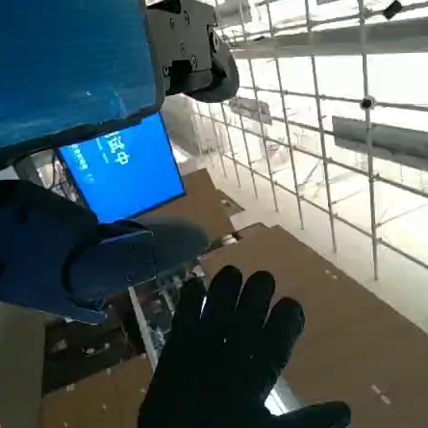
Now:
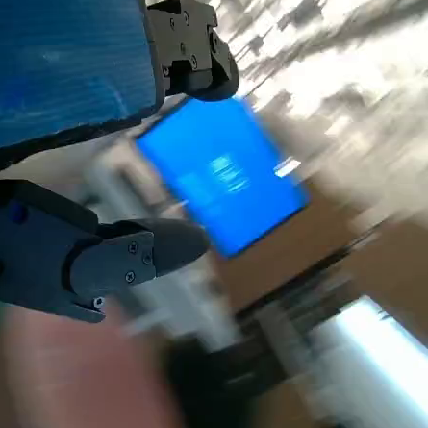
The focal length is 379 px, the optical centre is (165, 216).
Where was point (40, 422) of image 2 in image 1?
out of view
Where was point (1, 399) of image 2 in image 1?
out of view
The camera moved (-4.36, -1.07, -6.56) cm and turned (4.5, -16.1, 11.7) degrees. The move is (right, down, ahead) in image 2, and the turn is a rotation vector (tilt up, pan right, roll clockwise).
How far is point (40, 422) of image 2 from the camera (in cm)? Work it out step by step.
Match in image 1: out of view, so can't triangulate
Depth ~ 19.9 cm
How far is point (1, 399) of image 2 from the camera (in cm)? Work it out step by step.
Match in image 1: out of view, so can't triangulate
Depth ~ 21.7 cm
